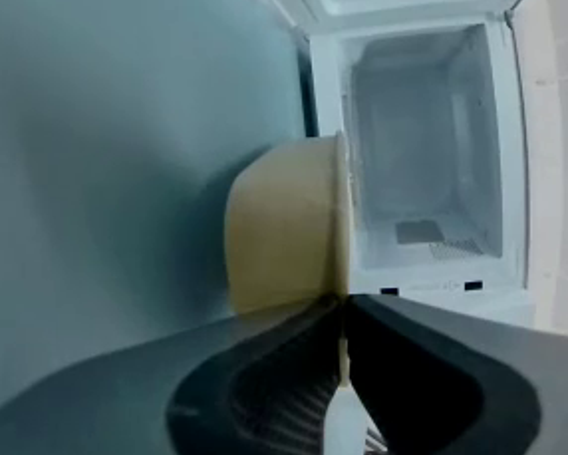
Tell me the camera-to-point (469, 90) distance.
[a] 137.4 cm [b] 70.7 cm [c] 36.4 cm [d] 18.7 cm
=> c
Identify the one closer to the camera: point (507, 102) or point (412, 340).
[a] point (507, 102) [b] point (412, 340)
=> b
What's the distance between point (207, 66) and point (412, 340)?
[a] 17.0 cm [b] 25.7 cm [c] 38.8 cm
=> a
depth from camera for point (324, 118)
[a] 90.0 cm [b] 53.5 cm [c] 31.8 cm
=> c
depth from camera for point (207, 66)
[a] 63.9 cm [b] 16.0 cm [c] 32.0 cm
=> b
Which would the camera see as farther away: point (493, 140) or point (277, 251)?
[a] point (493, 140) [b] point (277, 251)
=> a
